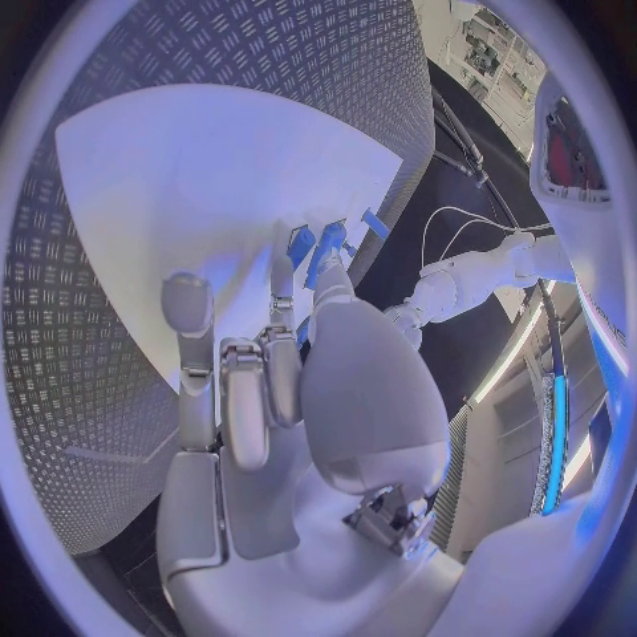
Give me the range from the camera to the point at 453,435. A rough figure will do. approximately 50 in
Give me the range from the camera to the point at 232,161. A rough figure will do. approximately 3 in
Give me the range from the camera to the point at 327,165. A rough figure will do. approximately 5 in
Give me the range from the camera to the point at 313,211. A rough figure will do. approximately 6 in
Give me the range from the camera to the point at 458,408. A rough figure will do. approximately 35 in
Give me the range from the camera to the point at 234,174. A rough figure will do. approximately 3 in
